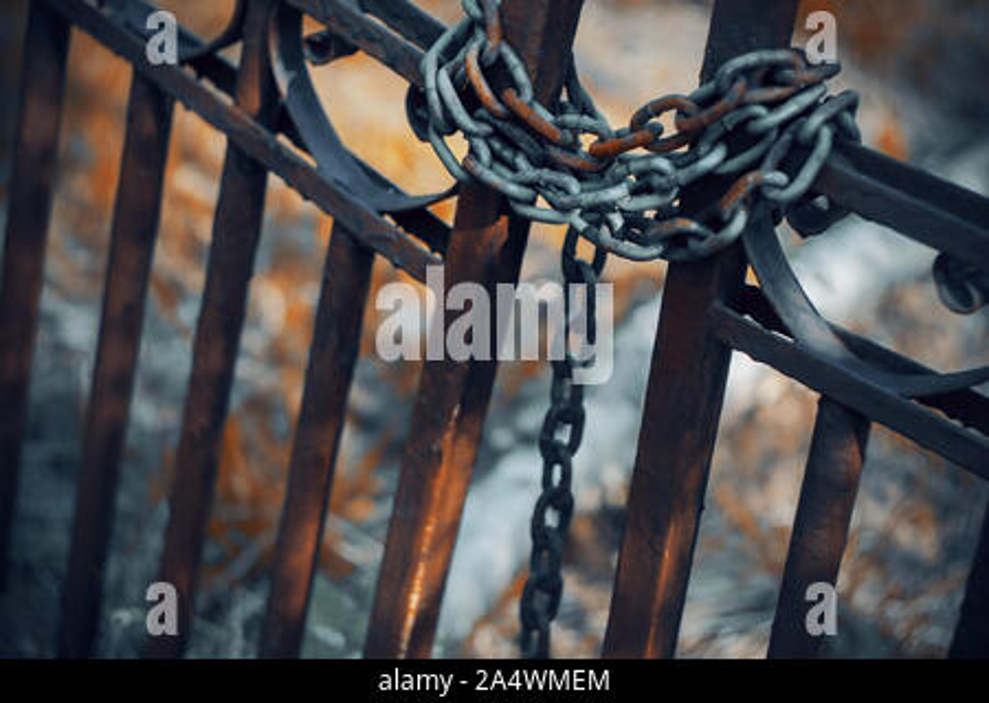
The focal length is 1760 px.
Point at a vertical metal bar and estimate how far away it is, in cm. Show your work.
Location: (117, 359)
Endpoints: (73, 653), (152, 86)
Size in pixels = √((152 - 73)² + (653 - 86)²) = 572 px
Actual size ≈ 38.0 cm
Distance = focal length × actual size / size in pixels = 1760 × 38.0 / 572 = 116.9 cm
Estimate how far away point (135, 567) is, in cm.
145.5
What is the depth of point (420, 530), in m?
1.014
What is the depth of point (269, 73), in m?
1.020
